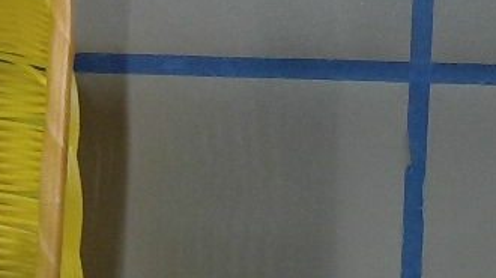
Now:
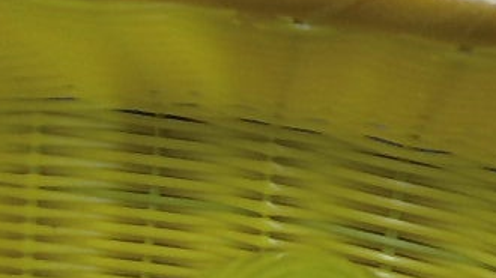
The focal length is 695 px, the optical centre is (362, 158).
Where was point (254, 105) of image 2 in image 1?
out of view
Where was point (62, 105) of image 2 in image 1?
out of view
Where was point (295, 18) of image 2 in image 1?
out of view
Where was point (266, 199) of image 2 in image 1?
out of view
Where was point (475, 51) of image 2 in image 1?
out of view
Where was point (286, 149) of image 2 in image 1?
out of view
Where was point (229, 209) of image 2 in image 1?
out of view
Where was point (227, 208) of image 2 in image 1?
out of view
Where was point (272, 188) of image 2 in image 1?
out of view
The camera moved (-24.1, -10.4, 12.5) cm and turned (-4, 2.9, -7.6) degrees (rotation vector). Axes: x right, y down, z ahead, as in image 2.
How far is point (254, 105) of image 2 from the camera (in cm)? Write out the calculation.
Same point in image 1: out of view, so can't triangulate
Estimated depth ≈ 19.2 cm
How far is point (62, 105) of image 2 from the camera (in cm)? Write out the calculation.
Same point in image 1: out of view, so can't triangulate
Estimated depth ≈ 19.8 cm
